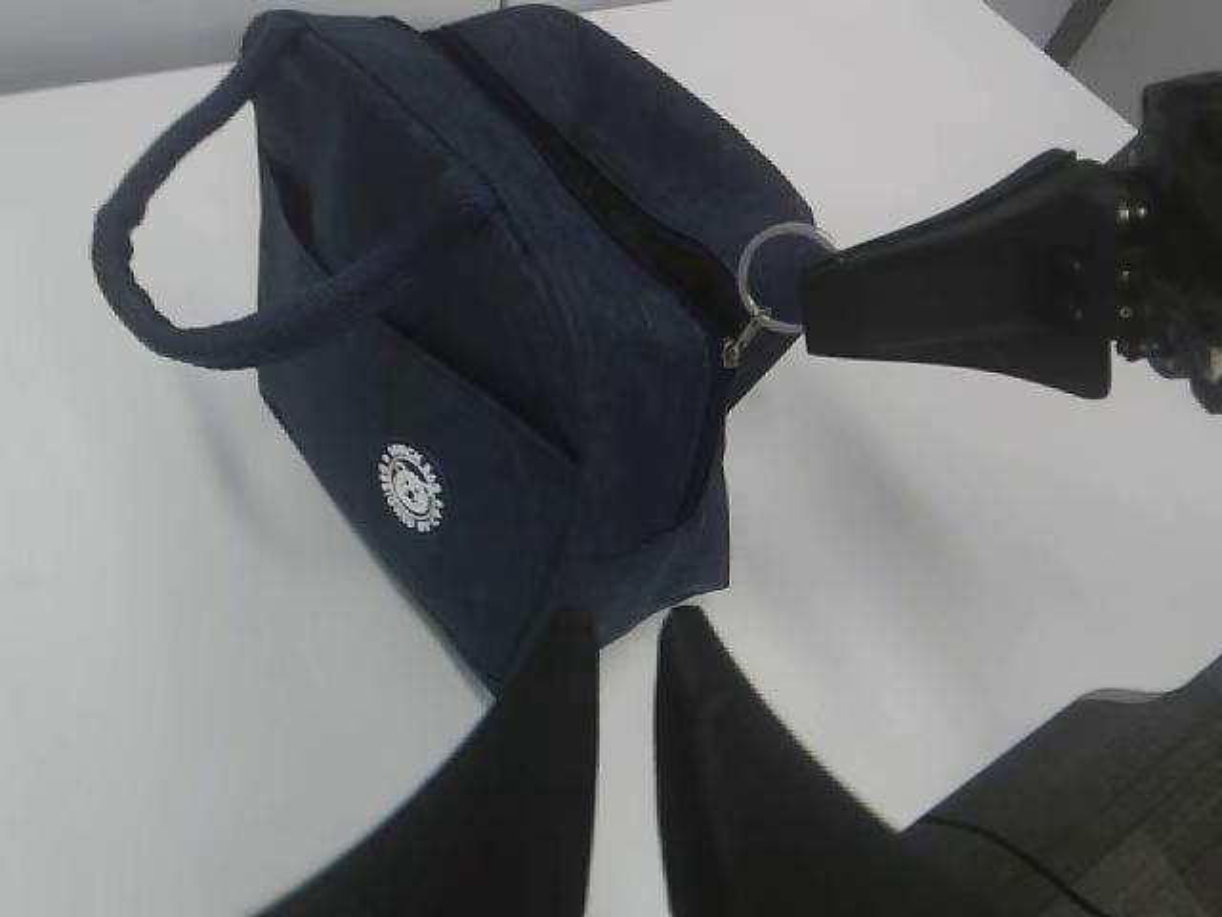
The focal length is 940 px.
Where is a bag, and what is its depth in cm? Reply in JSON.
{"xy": [503, 344], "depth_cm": 28.1}
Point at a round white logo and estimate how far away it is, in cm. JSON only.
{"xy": [409, 478], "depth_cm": 34.1}
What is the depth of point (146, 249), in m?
0.488
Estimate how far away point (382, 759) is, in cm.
37.0
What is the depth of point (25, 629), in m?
0.369
